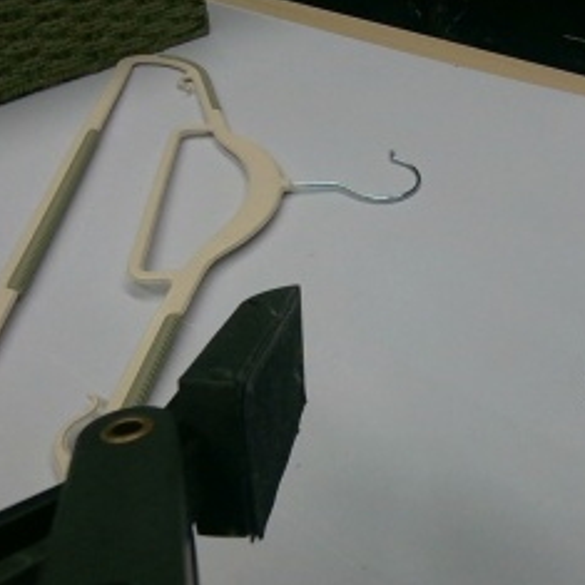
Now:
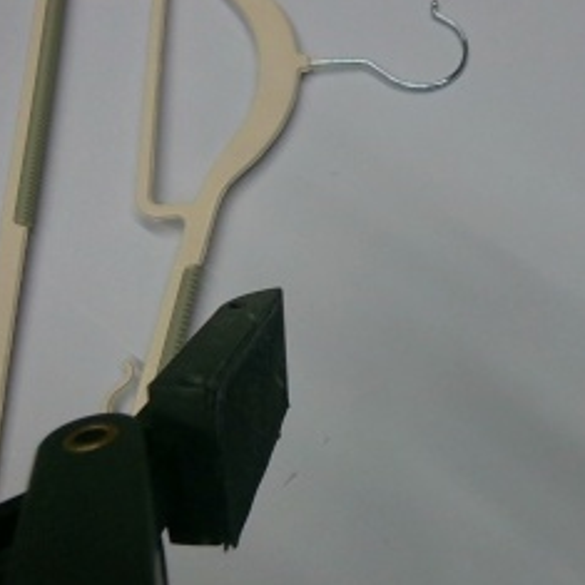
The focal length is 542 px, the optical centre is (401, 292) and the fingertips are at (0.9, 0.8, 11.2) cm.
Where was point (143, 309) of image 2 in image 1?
[117, 354]
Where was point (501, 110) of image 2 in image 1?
[451, 214]
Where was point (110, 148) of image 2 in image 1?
[111, 238]
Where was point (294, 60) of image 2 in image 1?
[278, 182]
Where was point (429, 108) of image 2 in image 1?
[390, 212]
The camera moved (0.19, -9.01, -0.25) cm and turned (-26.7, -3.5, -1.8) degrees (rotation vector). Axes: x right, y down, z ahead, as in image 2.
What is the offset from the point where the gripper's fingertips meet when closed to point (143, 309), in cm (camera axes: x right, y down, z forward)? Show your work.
Same point in image 1: (117, 354)
Lens distortion: small
Corrected for the turn = (117, 354) rotated by (26.7, 3.5, 1.8) degrees = (145, 86)
Disparity in y = 86 - 309 = -223 px
Pixels from centre = 86 - 292 = -206 px
Depth = (focal length · move down - pixels from centre · move ahead) / disparity = (542 · (-9.01) - (-206) · (-0.25)) / (-223) = (-4883.42 - 51.5) / (-223) = -4934.92 / (-223) = 22.1 cm
Right of the camera = (x - centre x) · depth / focal length = (143 - 401) · 22.1 / 542 = -10.5 cm
Down from the camera = (y - centre y) · depth / focal length = (309 - 292) · 22.1 / 542 = 0.7 cm
Offset = (right, down, depth) - fingertips = (-10.5, 0.7, 22.1) - (0.9, 0.8, 11.2) = (-11.4, -0.1, 10.9) cm
Would closing now pinch that exact spot? no
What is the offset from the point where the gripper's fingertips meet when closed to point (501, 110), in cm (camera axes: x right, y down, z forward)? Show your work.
Same point in image 1: (451, 214)
Lens distortion: small
Corrected for the turn = (451, 214) rotated by (26.7, 3.5, 1.8) degrees = (507, -85)
Disparity in y = -85 - 110 = -195 px
Pixels from centre = -85 - 292 = -377 px
Depth = (focal length · move down - pixels from centre · move ahead) / disparity = (542 · (-9.01) - (-377) · (-0.25)) / (-195) = (-4883.42 - 94.25) / (-195) = -4977.67 / (-195) = 25.5 cm
Right of the camera = (x - centre x) · depth / focal length = (501 - 401) · 25.5 / 542 = 4.7 cm
Down from the camera = (y - centre y) · depth / focal length = (110 - 292) · 25.5 / 542 = -8.6 cm
Offset = (right, down, depth) - fingertips = (4.7, -8.6, 25.5) - (0.9, 0.8, 11.2) = (3.8, -9.4, 14.3) cm
Would closing now pinch that exact spot? no
